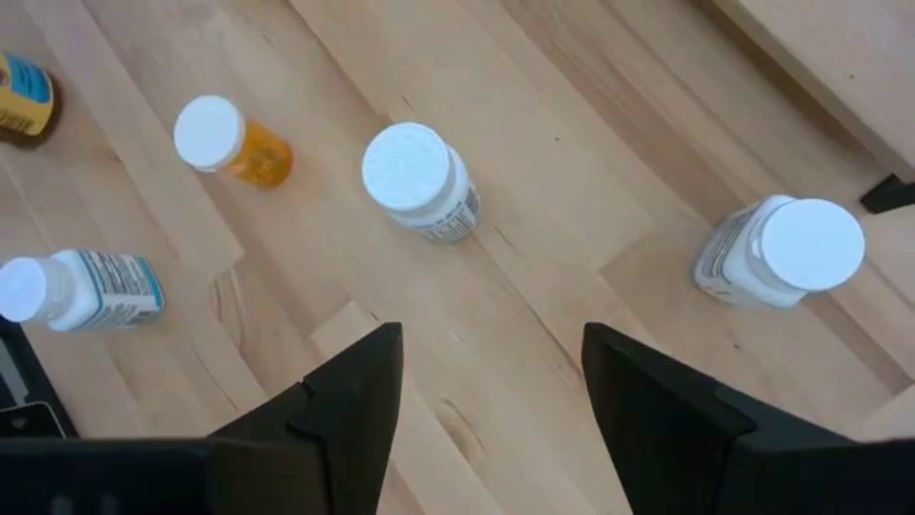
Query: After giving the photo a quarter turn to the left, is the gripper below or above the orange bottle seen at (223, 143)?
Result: above
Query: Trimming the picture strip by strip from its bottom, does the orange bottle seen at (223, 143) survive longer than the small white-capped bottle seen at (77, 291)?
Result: yes
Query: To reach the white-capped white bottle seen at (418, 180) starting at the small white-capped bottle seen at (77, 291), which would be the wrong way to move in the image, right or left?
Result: left
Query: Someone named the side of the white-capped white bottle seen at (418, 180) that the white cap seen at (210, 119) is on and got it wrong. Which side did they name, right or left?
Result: right
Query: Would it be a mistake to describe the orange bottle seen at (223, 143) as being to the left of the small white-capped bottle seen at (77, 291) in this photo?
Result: yes
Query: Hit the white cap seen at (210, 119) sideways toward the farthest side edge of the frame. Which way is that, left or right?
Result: right
